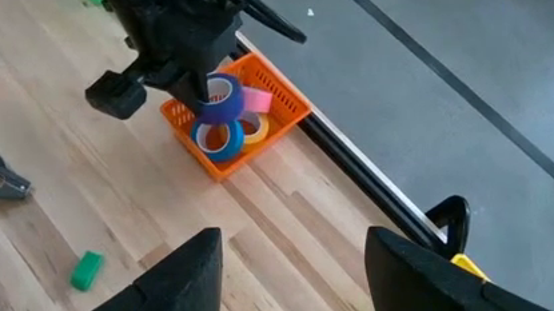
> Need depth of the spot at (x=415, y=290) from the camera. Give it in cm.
7.9 cm
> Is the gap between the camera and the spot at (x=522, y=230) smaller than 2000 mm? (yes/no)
yes
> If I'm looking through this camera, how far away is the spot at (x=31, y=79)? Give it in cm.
53.8 cm
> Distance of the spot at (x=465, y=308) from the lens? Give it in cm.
6.6 cm
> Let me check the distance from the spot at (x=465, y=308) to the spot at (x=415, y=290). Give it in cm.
1.4 cm
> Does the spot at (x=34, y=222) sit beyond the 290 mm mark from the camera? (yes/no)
yes
